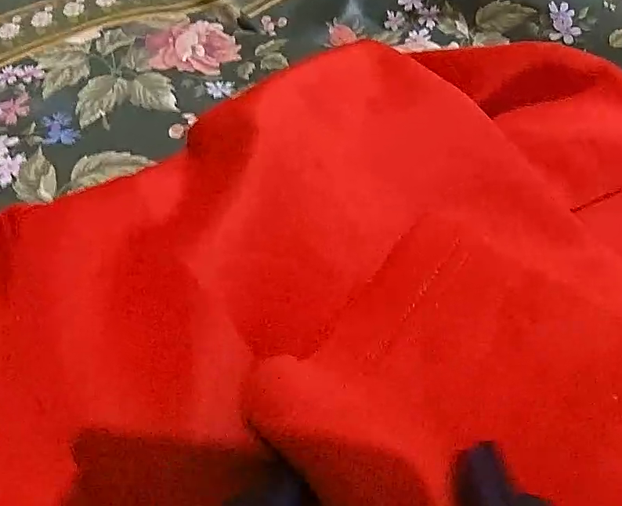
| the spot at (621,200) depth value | 0.168 m. |
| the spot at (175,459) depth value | 0.096 m. |
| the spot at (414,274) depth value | 0.137 m. |
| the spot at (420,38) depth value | 0.288 m. |
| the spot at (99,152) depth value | 0.177 m. |
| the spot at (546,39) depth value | 0.269 m. |
